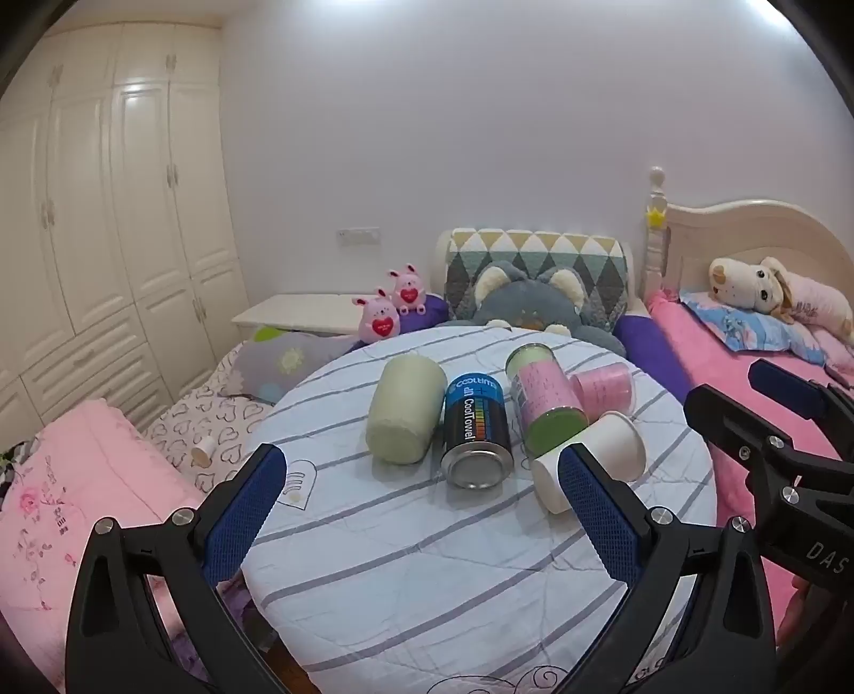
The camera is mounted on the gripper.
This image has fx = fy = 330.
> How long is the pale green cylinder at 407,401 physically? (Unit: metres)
0.123 metres.
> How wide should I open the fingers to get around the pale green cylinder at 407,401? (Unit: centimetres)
7.1 centimetres.
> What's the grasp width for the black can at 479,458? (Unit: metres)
0.060 metres.
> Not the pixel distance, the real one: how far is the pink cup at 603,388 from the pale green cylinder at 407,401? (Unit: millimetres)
218 millimetres.
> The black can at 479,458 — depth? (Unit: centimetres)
26.8 centimetres.
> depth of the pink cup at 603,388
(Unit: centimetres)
32.7 centimetres.
